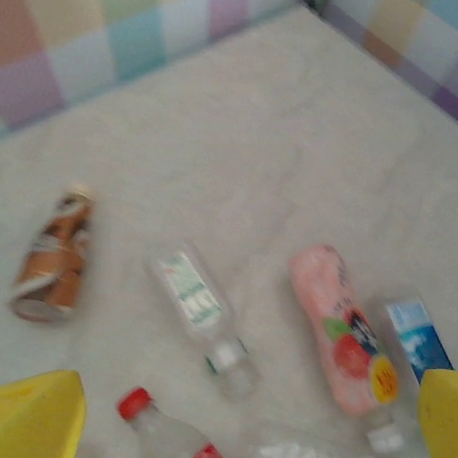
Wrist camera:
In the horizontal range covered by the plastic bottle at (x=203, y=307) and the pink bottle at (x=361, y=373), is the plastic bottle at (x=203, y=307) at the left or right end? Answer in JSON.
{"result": "left"}
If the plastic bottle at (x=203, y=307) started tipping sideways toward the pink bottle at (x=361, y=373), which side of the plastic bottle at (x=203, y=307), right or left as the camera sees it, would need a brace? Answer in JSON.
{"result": "right"}
